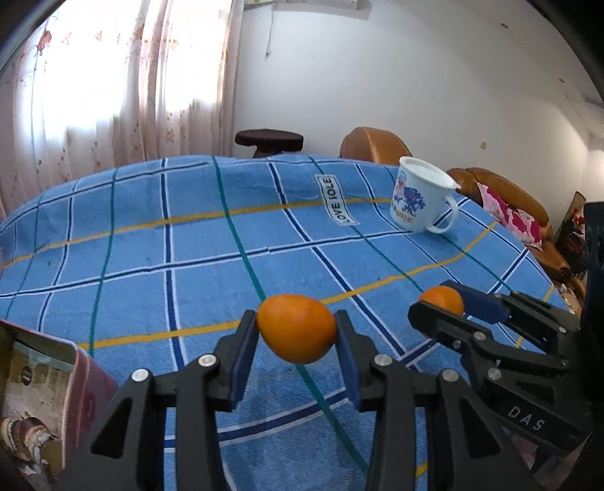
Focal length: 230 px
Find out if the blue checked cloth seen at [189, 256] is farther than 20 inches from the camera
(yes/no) No
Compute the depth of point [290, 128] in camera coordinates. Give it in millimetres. ~2119 millimetres
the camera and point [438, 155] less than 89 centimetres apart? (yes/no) No
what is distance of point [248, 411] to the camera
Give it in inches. ~5 inches
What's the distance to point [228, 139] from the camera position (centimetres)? ~204 centimetres
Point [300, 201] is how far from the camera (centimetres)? ~31 centimetres
